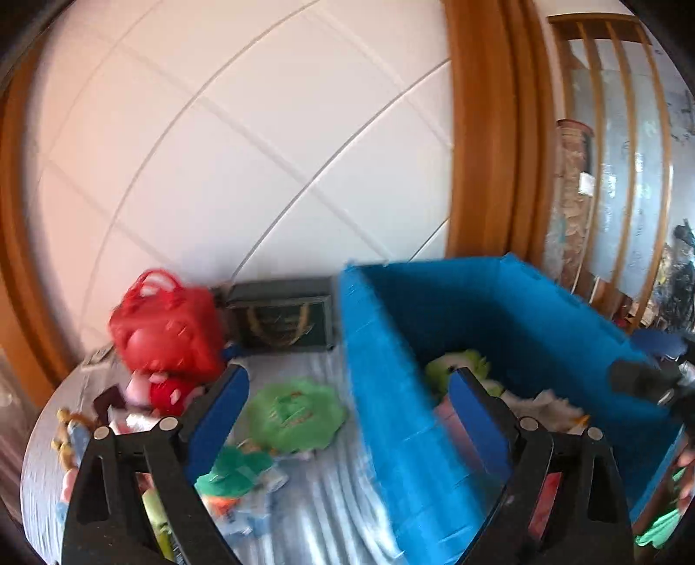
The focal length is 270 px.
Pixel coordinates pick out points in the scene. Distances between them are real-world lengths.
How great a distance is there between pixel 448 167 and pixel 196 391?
978 millimetres

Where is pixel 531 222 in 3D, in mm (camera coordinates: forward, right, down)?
(793, 691, -265)

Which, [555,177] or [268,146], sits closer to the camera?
[268,146]

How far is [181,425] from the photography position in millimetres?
67

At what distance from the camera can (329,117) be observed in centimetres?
60.9

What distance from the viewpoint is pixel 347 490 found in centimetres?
36.2

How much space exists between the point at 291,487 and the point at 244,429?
172 millimetres

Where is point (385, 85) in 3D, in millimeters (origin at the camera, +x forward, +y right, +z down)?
(598, 114, -605)

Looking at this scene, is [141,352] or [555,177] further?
[555,177]

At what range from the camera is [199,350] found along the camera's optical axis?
523 mm

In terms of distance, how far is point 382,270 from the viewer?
20.49 inches

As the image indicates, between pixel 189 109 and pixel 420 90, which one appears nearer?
pixel 189 109

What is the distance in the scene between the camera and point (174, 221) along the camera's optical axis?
60.6 cm

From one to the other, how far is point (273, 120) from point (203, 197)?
275 millimetres

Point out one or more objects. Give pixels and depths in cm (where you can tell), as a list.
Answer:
- pale green toy (439,370): 50.7 cm
- red bag (167,324): 48.1 cm
- glazed cabinet (617,144)
- dark box (282,324): 66.6 cm
- worktop (330,491): 36.4 cm
- white panelled wall (243,144): 58.1 cm

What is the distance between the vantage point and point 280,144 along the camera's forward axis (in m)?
0.610

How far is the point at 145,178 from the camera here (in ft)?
1.718

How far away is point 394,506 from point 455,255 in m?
0.738
